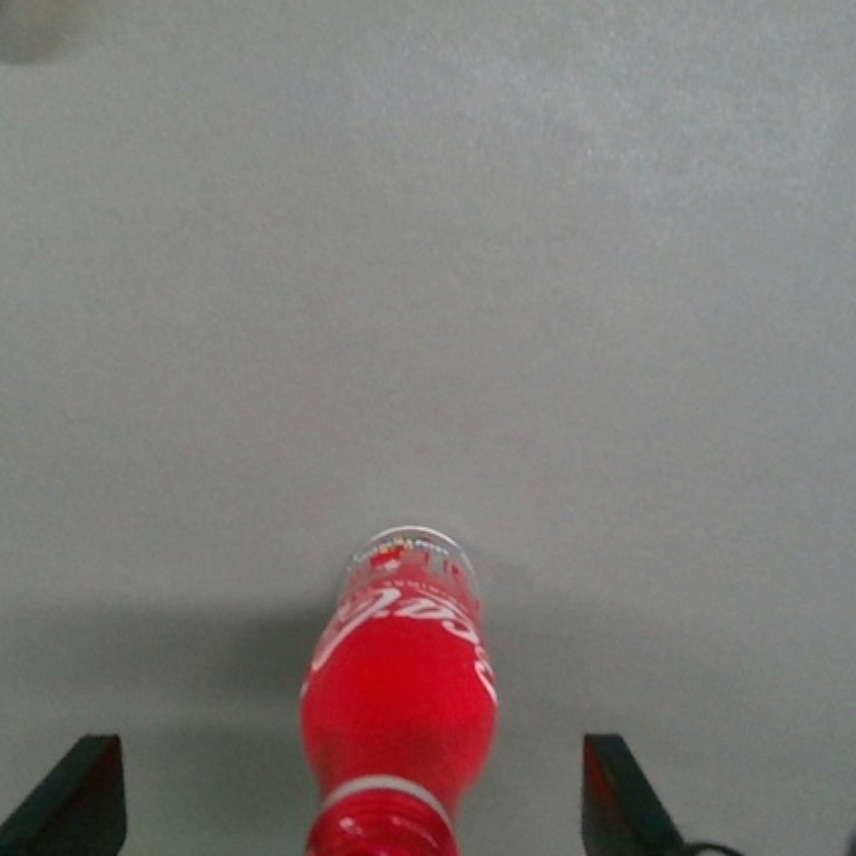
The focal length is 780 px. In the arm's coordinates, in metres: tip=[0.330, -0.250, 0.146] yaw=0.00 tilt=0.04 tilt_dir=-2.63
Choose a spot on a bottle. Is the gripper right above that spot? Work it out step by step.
Bottle: at (398, 692)
Where the gripper would land: (343, 750)
Error right in the picture: about 0.011 m
Error up in the picture: about 0.005 m
Picture right, in the arm's axes = (cos(yaw), sin(yaw)) = (cos(0.00), sin(0.00)) = (1.000, 0.000)
Picture up, in the arm's axes = (-sin(yaw), cos(yaw)) = (0.000, 1.000)
Move = error right * picture right + error up * picture up = 0.011 * (1.000, 0.000) + 0.005 * (0.000, 1.000) = (0.011, 0.005) m
Target = tip + move = (0.330, -0.250) + (0.011, 0.005) = (0.341, -0.245) m
Distance to move = sqrt(0.011^2 + 0.005^2) = 0.012 m
Lined up (within 0.02 m)? 0.012 < 0.02, so yes
